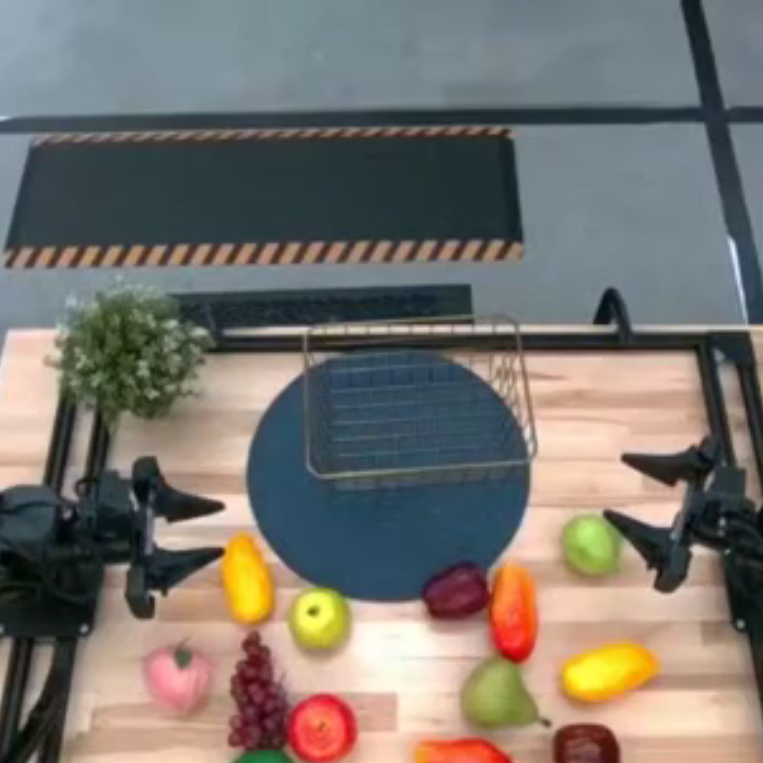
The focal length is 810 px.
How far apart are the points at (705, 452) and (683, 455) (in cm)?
2.4
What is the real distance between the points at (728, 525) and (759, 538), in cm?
7.3
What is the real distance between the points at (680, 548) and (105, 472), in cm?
60.1
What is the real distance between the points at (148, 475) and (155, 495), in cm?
2.4
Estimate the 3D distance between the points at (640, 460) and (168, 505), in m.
0.530
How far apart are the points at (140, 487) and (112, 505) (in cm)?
9.6
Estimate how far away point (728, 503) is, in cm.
79.8
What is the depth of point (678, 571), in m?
0.815
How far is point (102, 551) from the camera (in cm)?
85.1
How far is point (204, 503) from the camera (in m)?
0.904
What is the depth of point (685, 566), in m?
0.820
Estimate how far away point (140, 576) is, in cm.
81.5
